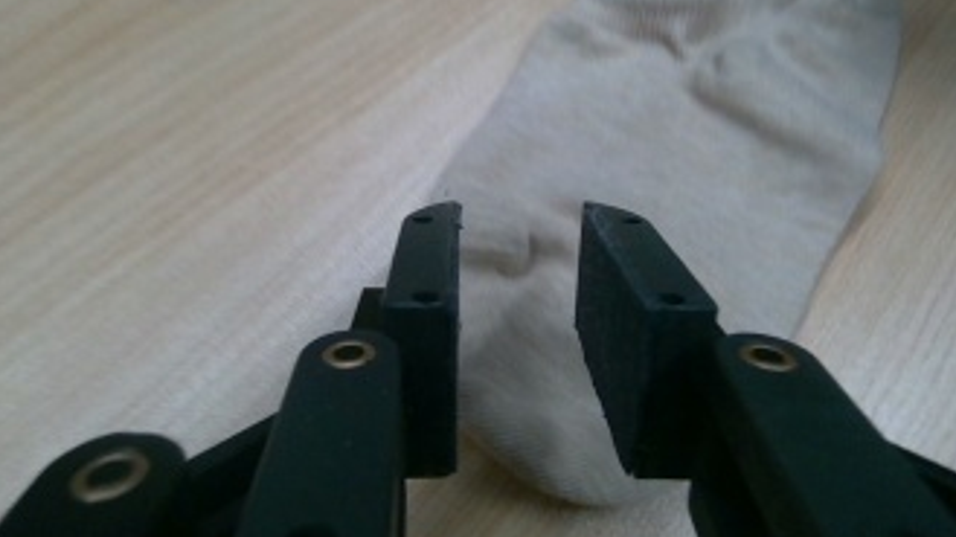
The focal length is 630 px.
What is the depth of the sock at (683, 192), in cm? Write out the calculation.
Real size ≈ 8.4 cm
Endpoints: (512, 76), (815, 281)
Size in pixels = √((815 − 512)² + (281 − 76)²) = 366 px
Depth = focal length × real size ÷ size in pixels = 630 × 8.4 ÷ 366 = 14.5 cm
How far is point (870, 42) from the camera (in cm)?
16.2
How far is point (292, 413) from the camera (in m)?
0.060
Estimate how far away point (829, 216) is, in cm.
13.9
